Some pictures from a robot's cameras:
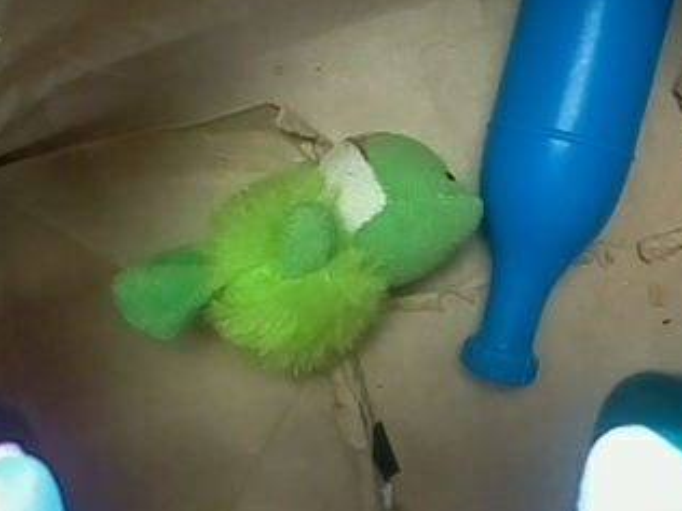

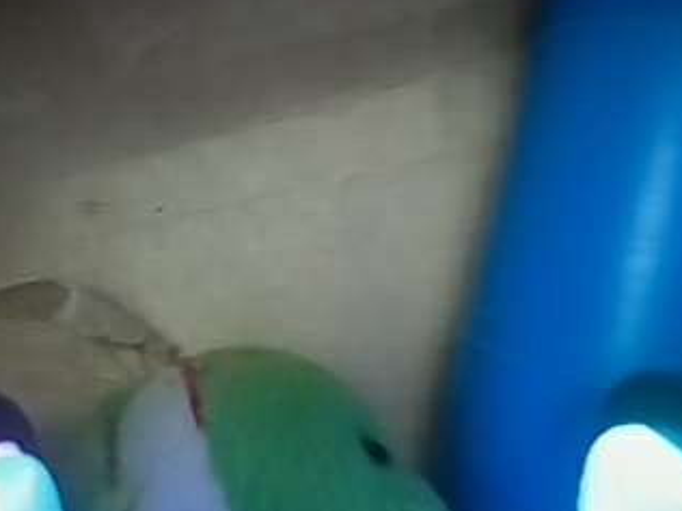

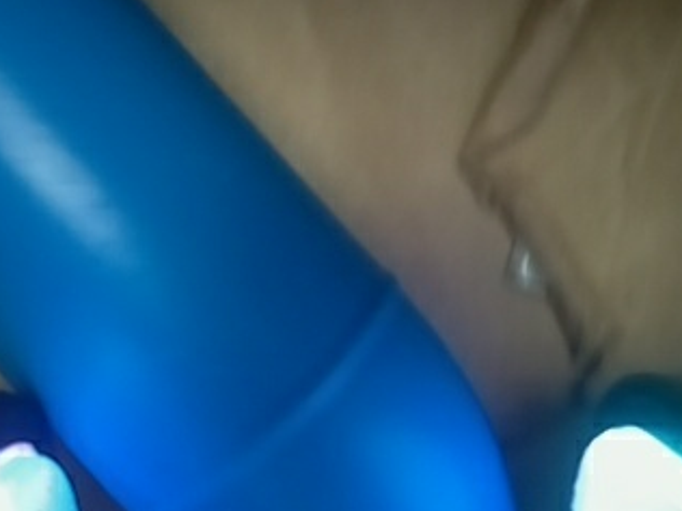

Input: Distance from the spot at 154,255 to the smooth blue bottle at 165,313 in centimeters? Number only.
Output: 0.5
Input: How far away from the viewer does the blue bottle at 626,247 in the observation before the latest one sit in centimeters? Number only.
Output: 8.6
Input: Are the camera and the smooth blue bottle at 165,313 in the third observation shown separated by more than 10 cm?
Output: no
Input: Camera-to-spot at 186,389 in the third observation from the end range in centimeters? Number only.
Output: 18.8
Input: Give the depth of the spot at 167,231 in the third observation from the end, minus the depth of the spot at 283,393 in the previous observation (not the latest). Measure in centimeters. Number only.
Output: 10.8
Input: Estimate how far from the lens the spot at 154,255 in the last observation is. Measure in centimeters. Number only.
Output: 6.5
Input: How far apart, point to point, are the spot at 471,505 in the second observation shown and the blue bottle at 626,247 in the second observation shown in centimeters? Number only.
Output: 3.7
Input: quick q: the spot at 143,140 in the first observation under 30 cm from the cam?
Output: yes
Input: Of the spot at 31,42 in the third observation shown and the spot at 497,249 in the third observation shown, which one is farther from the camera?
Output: spot at 497,249 in the third observation shown
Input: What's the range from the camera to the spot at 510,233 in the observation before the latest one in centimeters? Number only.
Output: 9.5
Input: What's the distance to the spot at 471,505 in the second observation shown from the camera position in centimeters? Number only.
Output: 9.2
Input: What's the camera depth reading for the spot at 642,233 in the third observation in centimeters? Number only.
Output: 8.9
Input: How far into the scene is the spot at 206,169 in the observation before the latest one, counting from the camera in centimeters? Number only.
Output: 10.6
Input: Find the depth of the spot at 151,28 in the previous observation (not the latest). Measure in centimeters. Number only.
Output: 9.3
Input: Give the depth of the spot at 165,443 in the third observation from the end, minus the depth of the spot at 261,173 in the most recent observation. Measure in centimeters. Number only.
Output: 11.7
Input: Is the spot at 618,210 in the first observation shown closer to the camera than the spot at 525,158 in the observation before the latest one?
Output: no
